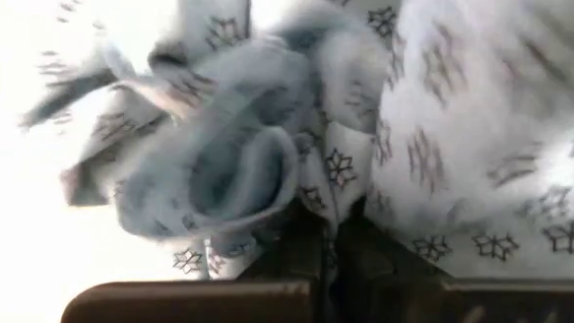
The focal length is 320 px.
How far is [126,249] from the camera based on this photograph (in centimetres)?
12.2

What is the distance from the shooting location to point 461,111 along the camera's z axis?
0.286 ft

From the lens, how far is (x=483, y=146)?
88 millimetres

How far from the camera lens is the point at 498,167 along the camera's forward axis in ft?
0.291

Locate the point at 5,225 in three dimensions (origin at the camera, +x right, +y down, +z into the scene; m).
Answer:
(-0.109, 0.025, 0.126)

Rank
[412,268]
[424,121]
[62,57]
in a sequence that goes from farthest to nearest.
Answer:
[62,57] > [424,121] > [412,268]

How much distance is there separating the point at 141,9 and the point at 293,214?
82 mm

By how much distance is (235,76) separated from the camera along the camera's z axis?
9.5cm

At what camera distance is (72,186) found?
119mm

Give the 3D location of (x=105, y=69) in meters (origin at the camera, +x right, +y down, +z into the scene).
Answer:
(-0.064, -0.033, 0.114)

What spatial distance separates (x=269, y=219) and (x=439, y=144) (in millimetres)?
53

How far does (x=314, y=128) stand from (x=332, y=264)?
4.1 cm

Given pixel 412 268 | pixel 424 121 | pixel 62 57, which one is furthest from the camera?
pixel 62 57

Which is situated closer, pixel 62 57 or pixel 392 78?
pixel 392 78

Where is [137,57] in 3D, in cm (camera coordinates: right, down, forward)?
(-4.9, -3.4, 10.6)

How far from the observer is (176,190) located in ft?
0.305

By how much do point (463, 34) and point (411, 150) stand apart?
3.5 cm

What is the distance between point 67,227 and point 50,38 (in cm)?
7.0

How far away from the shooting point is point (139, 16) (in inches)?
4.12

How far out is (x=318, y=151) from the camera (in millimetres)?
96

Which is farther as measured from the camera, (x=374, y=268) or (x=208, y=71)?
(x=208, y=71)
